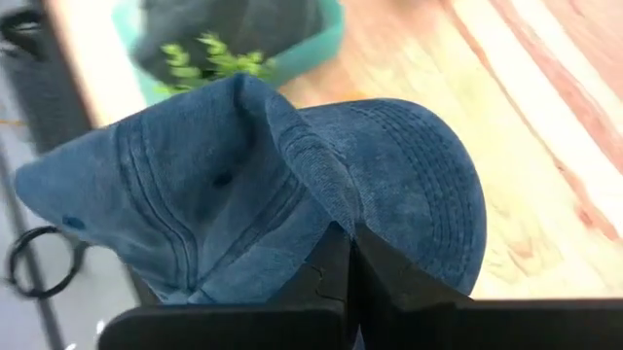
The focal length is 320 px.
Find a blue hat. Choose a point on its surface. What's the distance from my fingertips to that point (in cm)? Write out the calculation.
Where the fingertips would meet: at (343, 233), depth ≈ 11.0 cm
Blue hat: at (208, 186), depth ≈ 14.2 cm
Forward = object depth - fingertip depth = 14.2 - 11.0 = 3.2 cm
Right of the fingertips ≈ -5.7 cm
Down from the fingertips ≈ -1.6 cm
Total distance = √(forward² + right² + down²) = √(3.2² + (-5.7)² + (-1.6)²) = 6.7 cm
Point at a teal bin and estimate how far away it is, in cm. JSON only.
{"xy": [316, 50], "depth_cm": 37.6}
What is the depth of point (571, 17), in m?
0.359
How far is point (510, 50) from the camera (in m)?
0.367
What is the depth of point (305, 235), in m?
0.117
